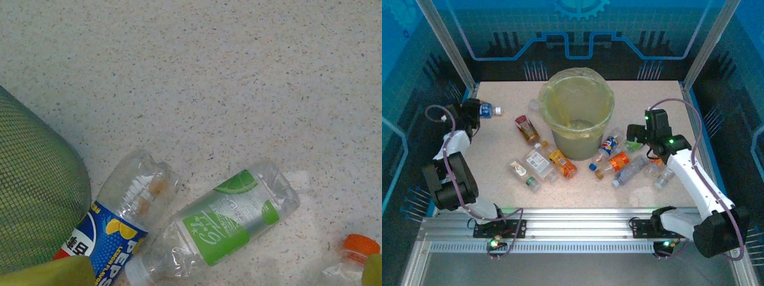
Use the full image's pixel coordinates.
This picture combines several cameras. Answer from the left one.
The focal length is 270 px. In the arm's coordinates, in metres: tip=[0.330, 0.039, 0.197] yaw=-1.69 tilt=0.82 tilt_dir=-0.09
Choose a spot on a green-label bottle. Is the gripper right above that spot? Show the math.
Green-label bottle: at (222, 228)
Spot straight below the gripper: (233, 269)
Error right in the picture ~ -0.008 m
Error up in the picture ~ 0.031 m
Picture right, in the arm's axes = (cos(yaw), sin(yaw)) = (cos(-1.69), sin(-1.69)) = (-0.119, -0.993)
Picture up, in the arm's axes = (-sin(yaw), cos(yaw)) = (0.993, -0.119)
Move = error right * picture right + error up * picture up = -0.008 * (-0.119, -0.993) + 0.031 * (0.993, -0.119) = (0.032, 0.004) m
Goal = tip + move = (0.330, 0.039) + (0.032, 0.004) = (0.362, 0.043) m
Length of the move = sqrt(0.032**2 + 0.004**2) = 0.032 m
Lined up (within 0.02 m)? 0.032 >= 0.02, so no
